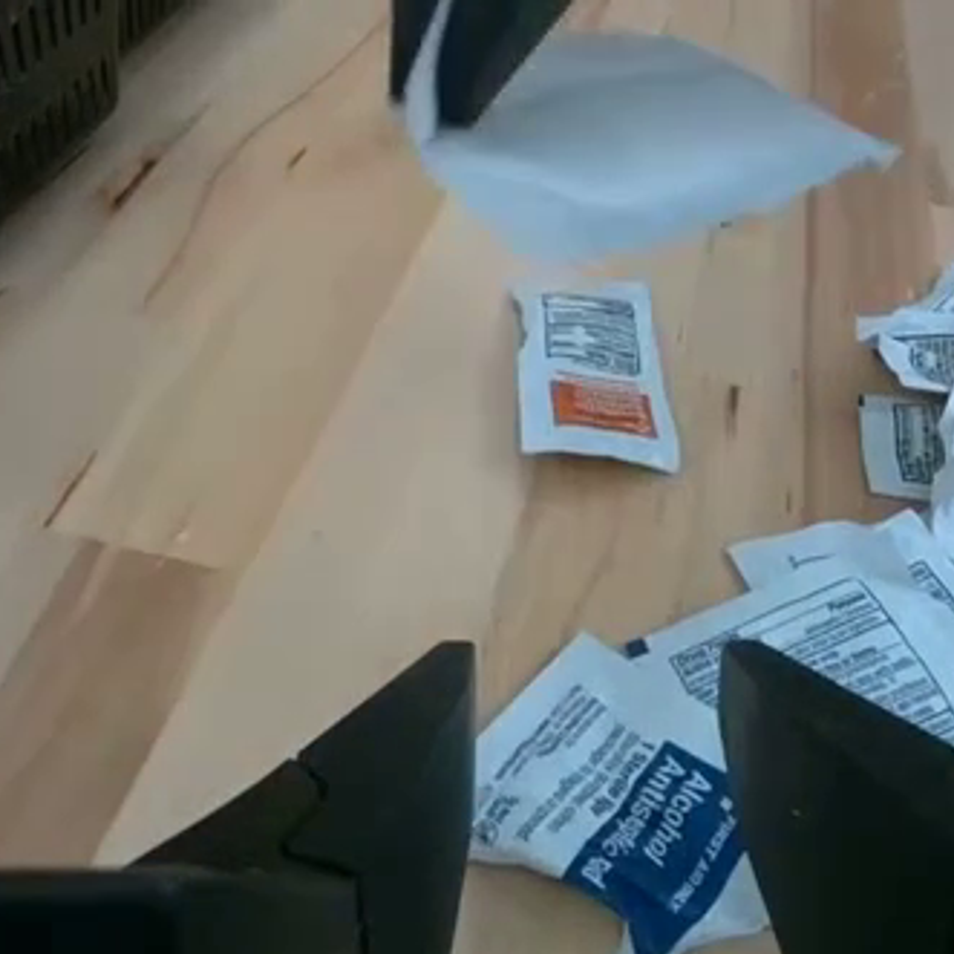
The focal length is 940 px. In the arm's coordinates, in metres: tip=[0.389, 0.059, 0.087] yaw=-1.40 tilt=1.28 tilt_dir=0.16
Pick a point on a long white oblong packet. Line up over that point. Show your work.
Long white oblong packet: at (606, 811)
Going straight down, the gripper lands at: (586, 859)
Error right in the picture ≈ 0.003 m
Error up in the picture ≈ 0.008 m
Picture right, in the arm's axes = (cos(yaw), sin(yaw)) = (cos(-1.40), sin(-1.40)) = (0.170, -0.985)
Picture up, in the arm's axes = (-sin(yaw), cos(yaw)) = (0.985, 0.170)
Move = error right × picture right + error up × picture up = 0.003 × (0.170, -0.985) + 0.008 × (0.985, 0.170) = (0.008, -0.002) m
Target = tip + move = (0.389, 0.059) + (0.008, -0.002) = (0.397, 0.057) m
Length of the move = √(0.008² + (-0.002)²) = 0.008 m
Lined up already (within 0.02 m)? 0.008 < 0.02, so yes
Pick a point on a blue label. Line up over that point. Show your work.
Blue label: at (658, 863)
Going straight down, the gripper lands at: (586, 859)
Error right in the picture ≈ 0.010 m
Error up in the picture ≈ 0.000 m
Picture right, in the arm's axes = (cos(yaw), sin(yaw)) = (cos(-1.40), sin(-1.40)) = (0.170, -0.985)
Picture up, in the arm's axes = (-sin(yaw), cos(yaw)) = (0.985, 0.170)
Move = error right × picture right + error up × picture up = 0.010 × (0.170, -0.985) + 0.000 × (0.985, 0.170) = (0.002, -0.010) m
Target = tip + move = (0.389, 0.059) + (0.002, -0.010) = (0.391, 0.049) m
Length of the move = √(0.002² + (-0.010)²) = 0.010 m
Lined up already (within 0.02 m)? 0.010 < 0.02, so yes
